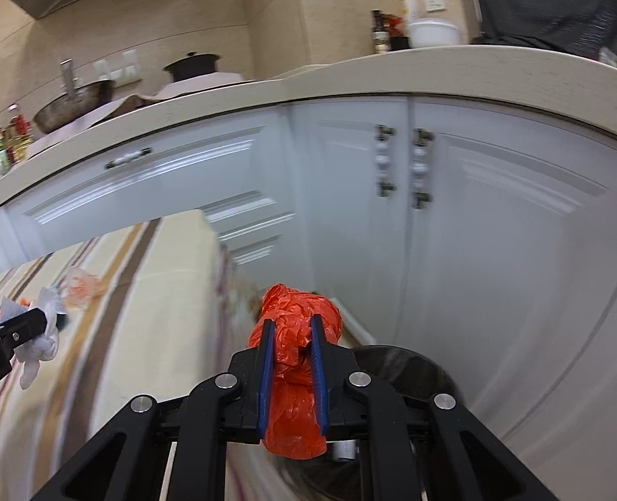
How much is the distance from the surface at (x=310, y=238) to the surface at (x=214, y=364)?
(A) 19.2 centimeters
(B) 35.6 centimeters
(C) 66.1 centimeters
(C)
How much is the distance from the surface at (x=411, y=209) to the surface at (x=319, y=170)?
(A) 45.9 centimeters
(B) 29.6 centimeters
(B)
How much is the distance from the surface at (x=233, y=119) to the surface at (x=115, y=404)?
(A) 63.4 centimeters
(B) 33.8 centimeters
(A)
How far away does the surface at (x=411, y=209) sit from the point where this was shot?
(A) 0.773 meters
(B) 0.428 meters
(B)
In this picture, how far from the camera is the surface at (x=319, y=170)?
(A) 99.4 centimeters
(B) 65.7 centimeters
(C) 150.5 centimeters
(B)
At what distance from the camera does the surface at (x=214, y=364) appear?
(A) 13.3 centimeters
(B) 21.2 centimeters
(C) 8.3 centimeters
(B)
